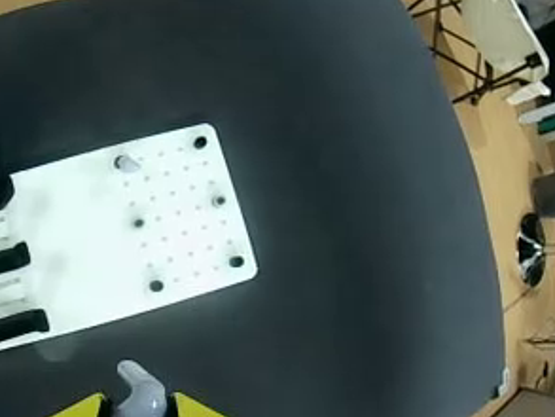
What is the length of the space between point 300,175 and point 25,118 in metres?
0.289

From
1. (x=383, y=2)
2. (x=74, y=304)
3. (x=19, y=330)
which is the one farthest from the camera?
(x=383, y=2)

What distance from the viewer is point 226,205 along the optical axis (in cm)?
38.6

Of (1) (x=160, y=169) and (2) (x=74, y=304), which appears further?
(1) (x=160, y=169)

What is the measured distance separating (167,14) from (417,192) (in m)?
0.366

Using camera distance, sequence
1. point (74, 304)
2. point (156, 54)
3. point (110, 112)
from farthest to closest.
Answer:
point (156, 54), point (110, 112), point (74, 304)

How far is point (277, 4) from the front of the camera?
46.3 cm

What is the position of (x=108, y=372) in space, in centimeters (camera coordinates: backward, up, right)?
(-32.7, -15.4, -15.2)

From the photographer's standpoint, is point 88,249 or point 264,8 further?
point 264,8

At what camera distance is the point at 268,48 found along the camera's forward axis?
17.51 inches

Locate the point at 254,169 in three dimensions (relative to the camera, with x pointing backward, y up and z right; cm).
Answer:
(-41.3, 4.0, -2.3)

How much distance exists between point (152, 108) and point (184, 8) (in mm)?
137

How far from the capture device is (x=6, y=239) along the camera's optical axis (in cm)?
29.9

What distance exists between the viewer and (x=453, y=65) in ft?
5.284

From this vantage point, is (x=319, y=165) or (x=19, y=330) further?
(x=319, y=165)

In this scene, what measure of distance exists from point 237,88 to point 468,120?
1.545 meters

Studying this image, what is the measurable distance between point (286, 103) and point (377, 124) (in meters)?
0.126

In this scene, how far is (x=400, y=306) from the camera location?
467 millimetres

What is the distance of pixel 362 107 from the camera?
48.5 cm

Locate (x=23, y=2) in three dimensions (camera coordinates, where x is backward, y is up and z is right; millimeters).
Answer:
(-1028, 738, -779)

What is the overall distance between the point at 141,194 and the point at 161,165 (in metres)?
0.034

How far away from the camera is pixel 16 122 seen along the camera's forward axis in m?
0.324

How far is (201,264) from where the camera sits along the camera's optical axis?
36.9 centimetres
